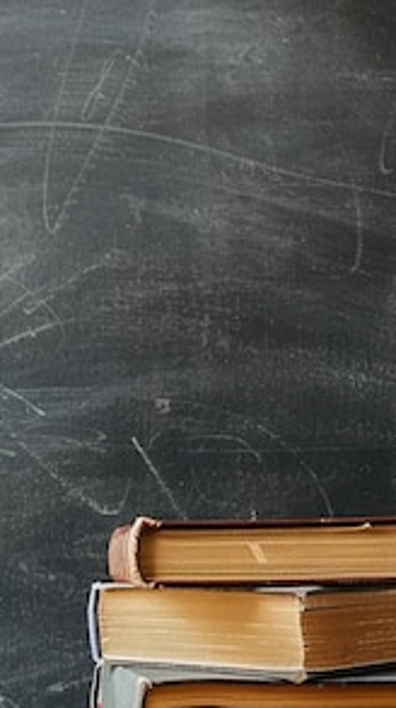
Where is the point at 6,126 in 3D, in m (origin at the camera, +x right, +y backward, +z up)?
(-0.21, -2.02, 0.25)

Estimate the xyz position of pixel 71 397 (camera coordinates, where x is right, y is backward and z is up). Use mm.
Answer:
(-134, -1982, -46)

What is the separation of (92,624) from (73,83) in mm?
618

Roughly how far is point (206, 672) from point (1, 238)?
0.59 m

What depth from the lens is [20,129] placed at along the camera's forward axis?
202 cm

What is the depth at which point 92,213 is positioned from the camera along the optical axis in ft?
6.58

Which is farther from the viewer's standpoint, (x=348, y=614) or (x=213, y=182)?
(x=213, y=182)

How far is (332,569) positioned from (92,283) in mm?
475

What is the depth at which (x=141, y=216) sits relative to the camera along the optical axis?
200 cm

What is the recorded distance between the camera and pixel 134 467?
1.97 metres

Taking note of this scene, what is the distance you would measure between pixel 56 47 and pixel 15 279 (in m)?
0.26

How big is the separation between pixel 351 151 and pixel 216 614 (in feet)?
1.94

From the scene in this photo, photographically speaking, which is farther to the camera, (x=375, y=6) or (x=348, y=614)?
(x=375, y=6)

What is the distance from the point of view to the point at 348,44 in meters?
2.02

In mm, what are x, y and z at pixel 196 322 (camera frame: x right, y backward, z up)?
(-1, -1985, 33)

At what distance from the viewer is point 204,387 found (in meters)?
1.98

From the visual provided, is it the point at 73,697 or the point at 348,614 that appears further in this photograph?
the point at 73,697

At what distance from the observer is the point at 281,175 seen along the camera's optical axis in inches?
78.7

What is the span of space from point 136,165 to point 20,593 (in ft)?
1.54

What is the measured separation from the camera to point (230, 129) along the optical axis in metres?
2.01

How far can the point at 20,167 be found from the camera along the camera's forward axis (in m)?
2.02
